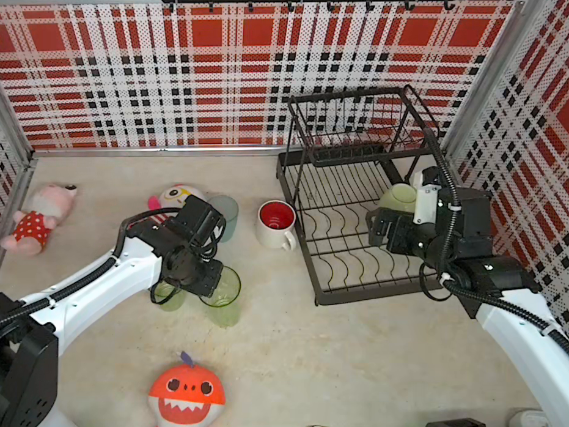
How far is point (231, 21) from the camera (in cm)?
98.7
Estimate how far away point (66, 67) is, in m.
1.076
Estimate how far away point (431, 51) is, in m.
1.052
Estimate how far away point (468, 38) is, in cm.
101.3
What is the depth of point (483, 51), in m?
1.041
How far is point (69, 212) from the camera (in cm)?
107.8
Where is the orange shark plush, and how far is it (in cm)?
(186, 399), 75.4 cm
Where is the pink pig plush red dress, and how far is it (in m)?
(48, 206), 1.047 m
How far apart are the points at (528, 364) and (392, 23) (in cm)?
76.6
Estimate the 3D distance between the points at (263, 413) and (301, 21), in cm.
81.3
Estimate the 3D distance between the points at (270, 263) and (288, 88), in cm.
45.1
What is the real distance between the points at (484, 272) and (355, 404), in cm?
41.4
